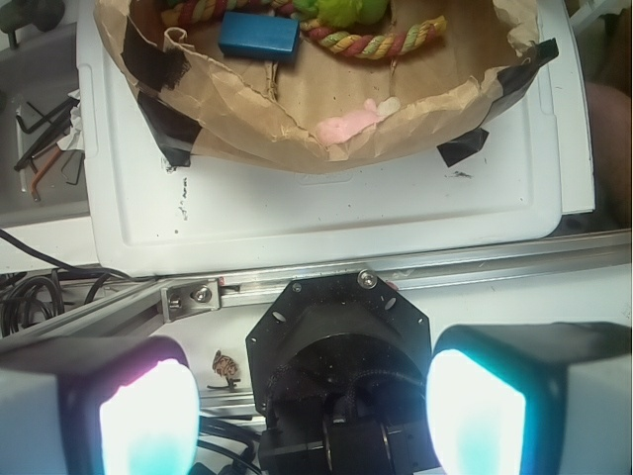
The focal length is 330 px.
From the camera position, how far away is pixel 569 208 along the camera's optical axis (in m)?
0.276

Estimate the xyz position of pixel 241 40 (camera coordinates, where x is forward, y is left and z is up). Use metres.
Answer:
(0.260, 0.048, 0.165)

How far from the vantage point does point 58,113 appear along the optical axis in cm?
37.7

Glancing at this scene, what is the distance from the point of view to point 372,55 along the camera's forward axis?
0.265 metres

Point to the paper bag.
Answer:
(297, 149)

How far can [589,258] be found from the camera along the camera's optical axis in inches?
10.76

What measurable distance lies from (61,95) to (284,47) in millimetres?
302

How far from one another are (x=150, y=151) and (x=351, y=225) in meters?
0.187

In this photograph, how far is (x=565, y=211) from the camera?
0.903ft

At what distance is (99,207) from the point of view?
0.281m

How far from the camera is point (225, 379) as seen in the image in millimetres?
276

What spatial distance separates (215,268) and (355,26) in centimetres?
23.5

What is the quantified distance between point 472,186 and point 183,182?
25.1 centimetres

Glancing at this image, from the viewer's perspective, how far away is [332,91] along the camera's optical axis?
278 millimetres

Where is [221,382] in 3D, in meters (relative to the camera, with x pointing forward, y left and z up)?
(0.276, 0.068, -0.120)
